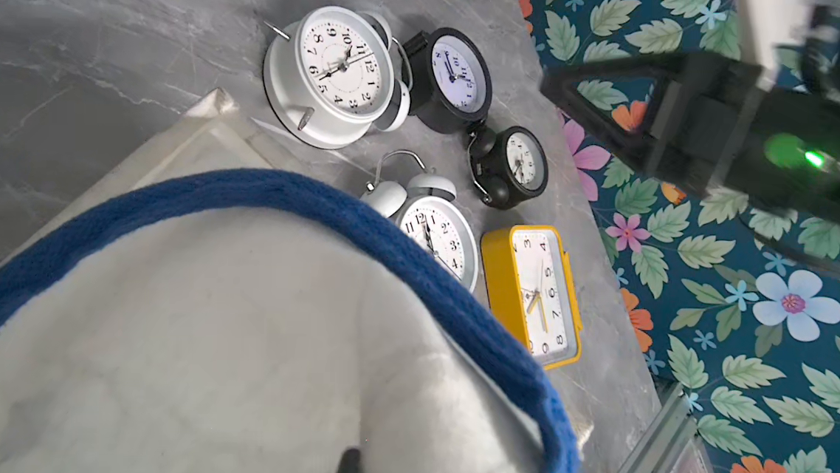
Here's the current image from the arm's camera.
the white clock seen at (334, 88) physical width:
12.3 centimetres
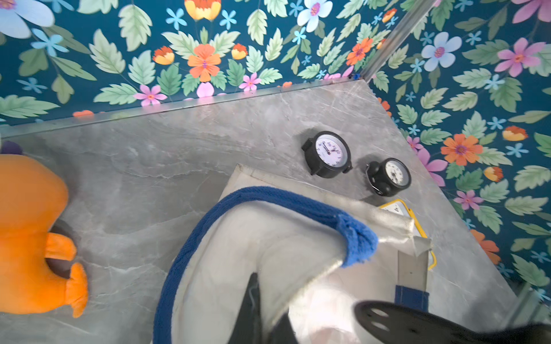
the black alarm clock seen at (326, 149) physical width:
11.4 centimetres
